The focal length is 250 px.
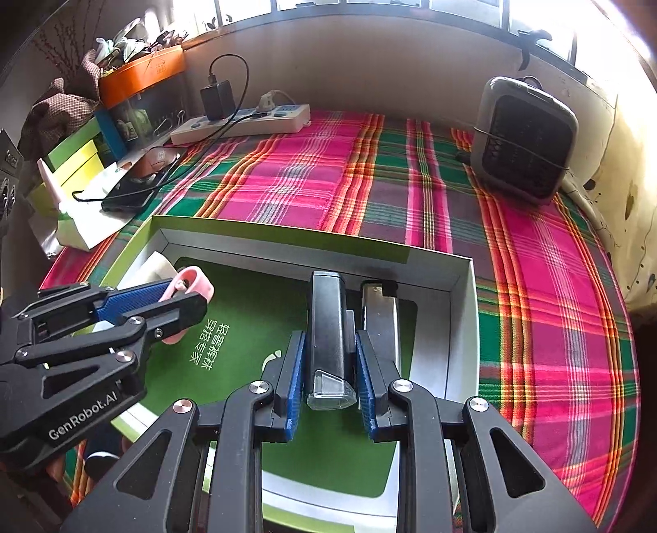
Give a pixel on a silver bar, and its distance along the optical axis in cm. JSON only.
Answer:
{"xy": [380, 316], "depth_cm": 13.7}

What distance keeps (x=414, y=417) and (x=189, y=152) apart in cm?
43.3

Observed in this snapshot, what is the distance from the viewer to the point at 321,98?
394 mm

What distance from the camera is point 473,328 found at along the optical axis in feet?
0.351

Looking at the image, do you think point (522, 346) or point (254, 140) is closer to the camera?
point (522, 346)

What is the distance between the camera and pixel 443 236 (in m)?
0.188

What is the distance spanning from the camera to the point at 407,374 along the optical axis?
0.415ft

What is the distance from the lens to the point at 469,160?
0.260 metres

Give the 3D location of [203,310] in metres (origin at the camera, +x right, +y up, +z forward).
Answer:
(-0.071, -0.020, 0.131)

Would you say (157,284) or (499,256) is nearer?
(157,284)

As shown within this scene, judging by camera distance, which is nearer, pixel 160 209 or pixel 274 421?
pixel 274 421

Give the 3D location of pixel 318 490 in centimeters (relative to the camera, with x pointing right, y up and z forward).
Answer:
(-0.4, -10.8, 9.2)

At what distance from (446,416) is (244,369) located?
109mm

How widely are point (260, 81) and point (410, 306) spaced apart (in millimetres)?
516

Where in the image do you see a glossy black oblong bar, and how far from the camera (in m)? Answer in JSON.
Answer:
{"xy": [327, 328], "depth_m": 0.110}

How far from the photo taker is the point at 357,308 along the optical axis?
0.497 feet

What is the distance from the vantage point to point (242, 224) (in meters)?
0.156

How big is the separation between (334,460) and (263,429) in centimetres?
6.3

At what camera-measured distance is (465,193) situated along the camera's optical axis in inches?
8.81
